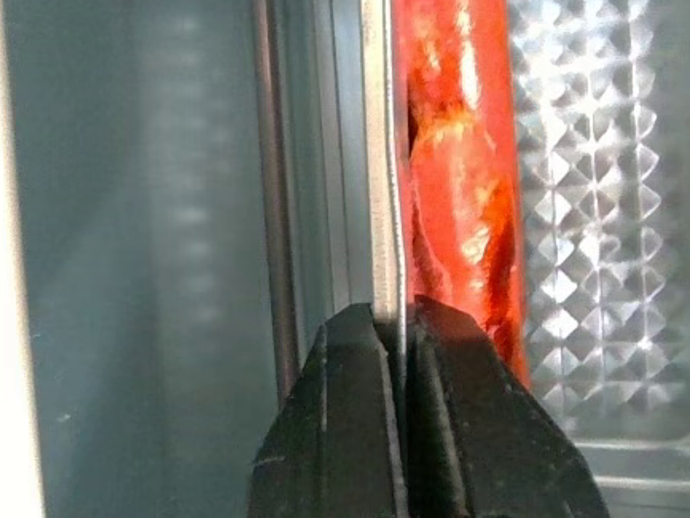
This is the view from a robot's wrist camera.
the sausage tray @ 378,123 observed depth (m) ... 0.08
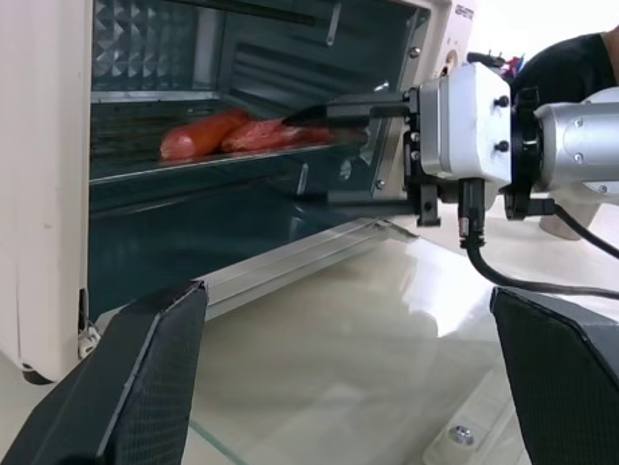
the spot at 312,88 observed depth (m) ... 0.44
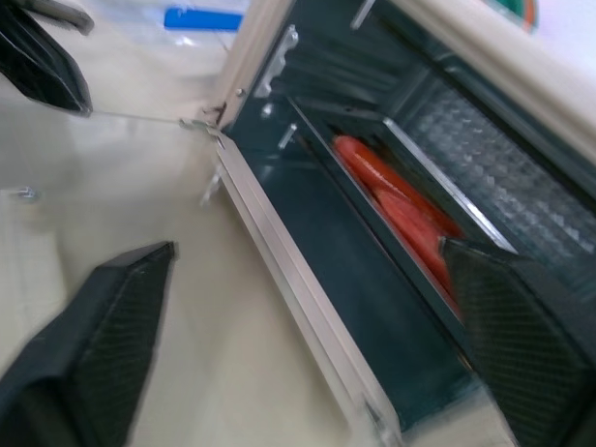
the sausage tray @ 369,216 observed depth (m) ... 0.25
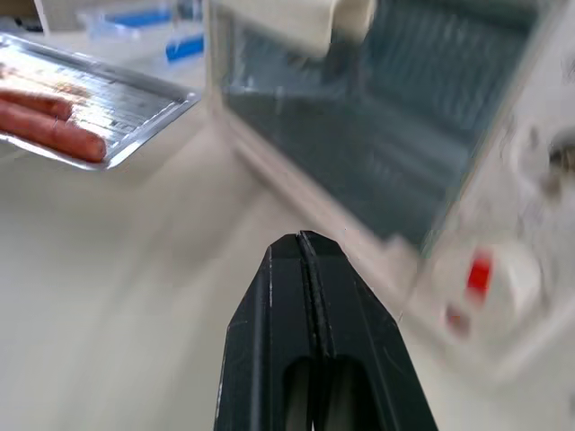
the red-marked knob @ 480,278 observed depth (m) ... 0.16
